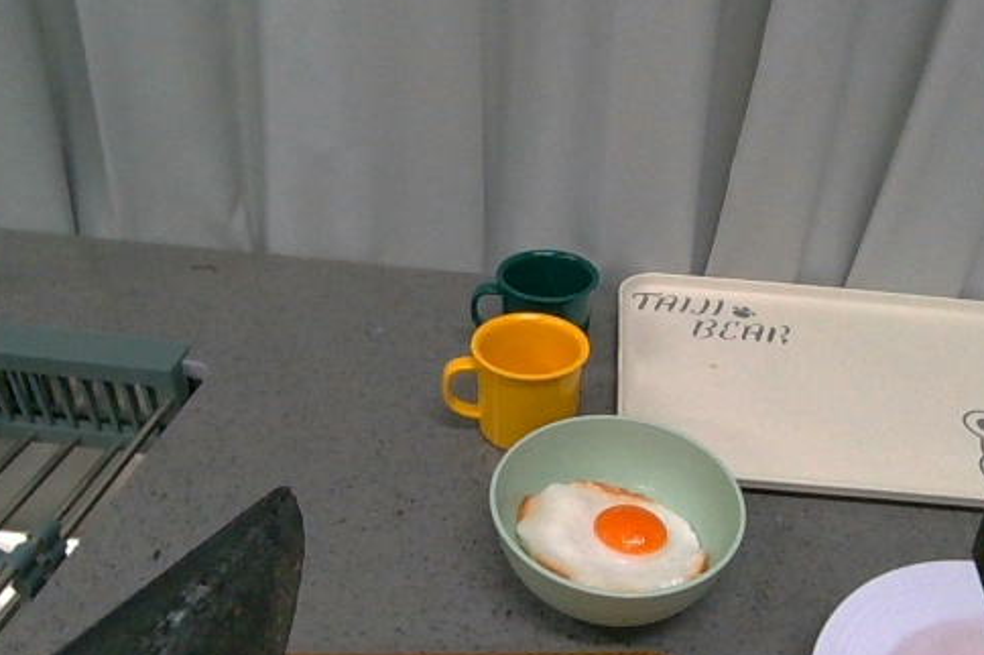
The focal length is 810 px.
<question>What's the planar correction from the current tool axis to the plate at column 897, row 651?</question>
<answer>Move 0.159 metres right and 0.252 metres down.</answer>
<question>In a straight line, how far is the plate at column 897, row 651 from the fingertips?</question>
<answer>Around 0.356 metres to the plate at column 897, row 651.</answer>
